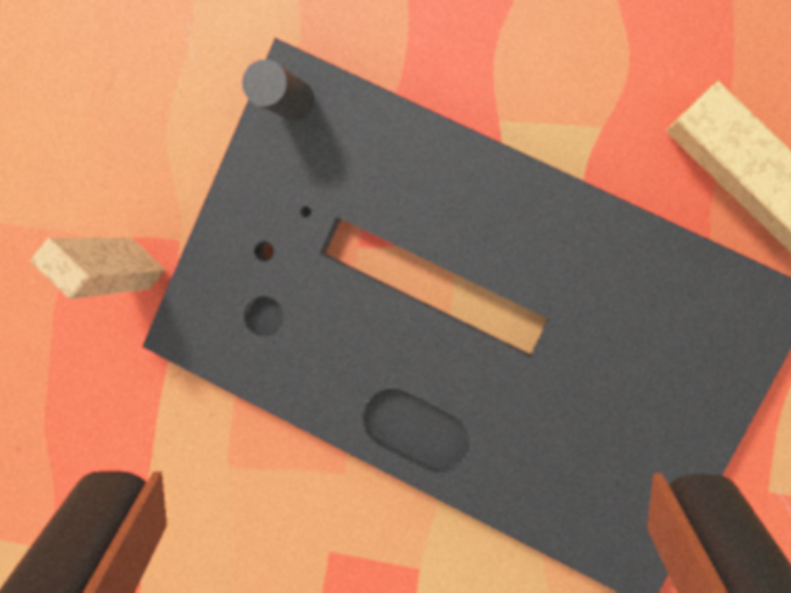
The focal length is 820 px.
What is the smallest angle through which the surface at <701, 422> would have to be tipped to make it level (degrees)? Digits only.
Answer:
0
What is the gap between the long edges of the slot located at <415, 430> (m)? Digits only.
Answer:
0.02
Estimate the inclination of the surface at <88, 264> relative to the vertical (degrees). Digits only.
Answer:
1
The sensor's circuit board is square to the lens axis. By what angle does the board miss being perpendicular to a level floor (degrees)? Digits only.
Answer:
79
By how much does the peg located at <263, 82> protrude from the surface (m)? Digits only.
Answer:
0.03
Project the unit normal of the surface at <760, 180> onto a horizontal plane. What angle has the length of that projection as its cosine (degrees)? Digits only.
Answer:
90
